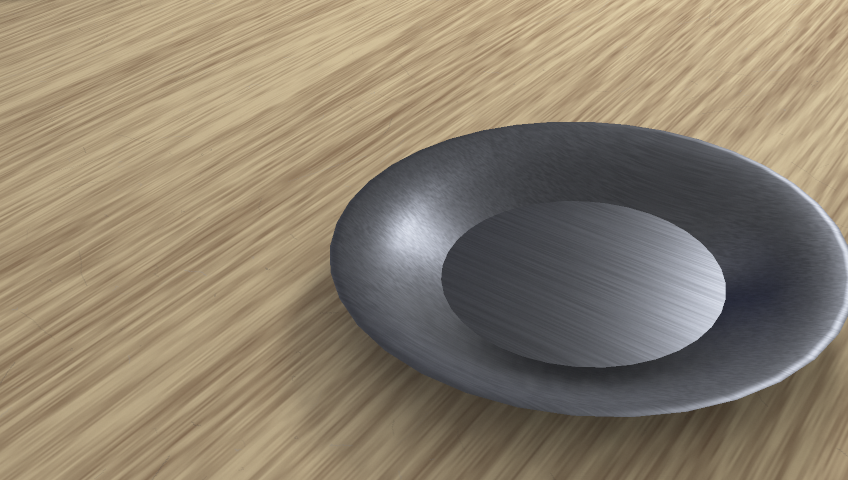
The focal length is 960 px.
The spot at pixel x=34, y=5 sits 60.4 cm from the camera.
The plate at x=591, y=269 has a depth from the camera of 33.9 cm.
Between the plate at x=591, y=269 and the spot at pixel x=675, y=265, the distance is 3.0 cm.
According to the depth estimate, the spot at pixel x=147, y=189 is 40.6 cm from the camera.
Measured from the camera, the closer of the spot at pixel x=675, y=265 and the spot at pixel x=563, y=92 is the spot at pixel x=675, y=265.
